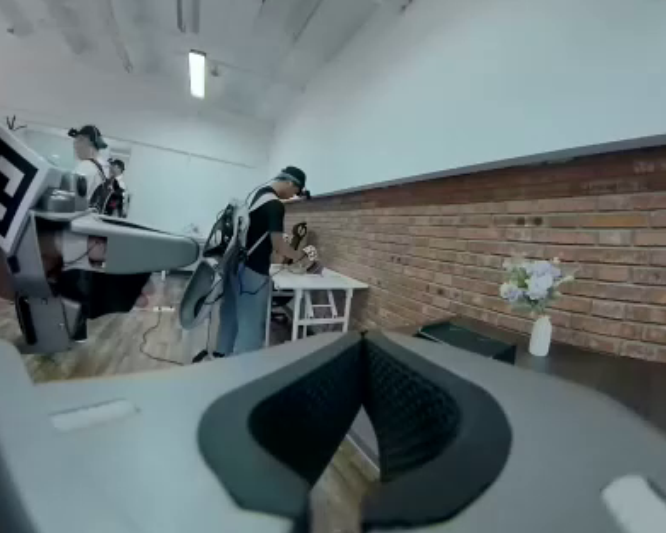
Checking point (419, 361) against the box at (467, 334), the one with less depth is point (419, 361).
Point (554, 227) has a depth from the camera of 71 cm.
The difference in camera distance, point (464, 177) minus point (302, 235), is -156 cm.
